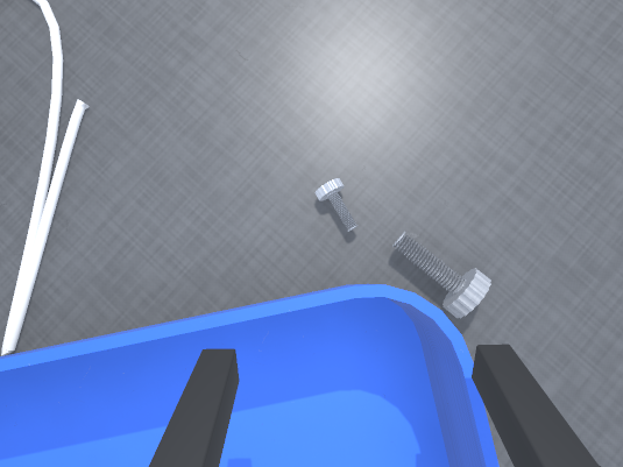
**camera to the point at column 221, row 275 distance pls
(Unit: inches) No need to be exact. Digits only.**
8

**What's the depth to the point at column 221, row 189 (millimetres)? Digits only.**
219

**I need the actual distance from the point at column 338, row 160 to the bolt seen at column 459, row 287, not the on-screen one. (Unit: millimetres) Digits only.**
88

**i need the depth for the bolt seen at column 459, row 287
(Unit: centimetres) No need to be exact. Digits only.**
19

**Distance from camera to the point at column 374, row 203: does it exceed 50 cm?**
No

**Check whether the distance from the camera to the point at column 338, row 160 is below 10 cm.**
No

